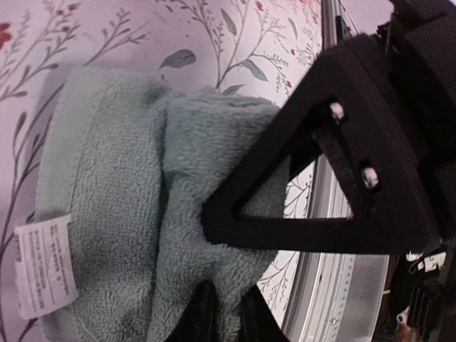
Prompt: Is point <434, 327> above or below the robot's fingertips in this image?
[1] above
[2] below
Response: 2

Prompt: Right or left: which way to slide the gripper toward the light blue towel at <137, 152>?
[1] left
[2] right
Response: 1

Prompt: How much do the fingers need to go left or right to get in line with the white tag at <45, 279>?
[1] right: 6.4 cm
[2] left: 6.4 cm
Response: 2

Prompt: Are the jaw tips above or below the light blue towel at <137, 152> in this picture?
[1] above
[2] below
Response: 2

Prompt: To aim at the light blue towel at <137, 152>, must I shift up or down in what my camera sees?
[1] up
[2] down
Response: 1

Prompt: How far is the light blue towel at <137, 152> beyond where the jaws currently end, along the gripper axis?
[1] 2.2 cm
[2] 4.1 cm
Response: 1

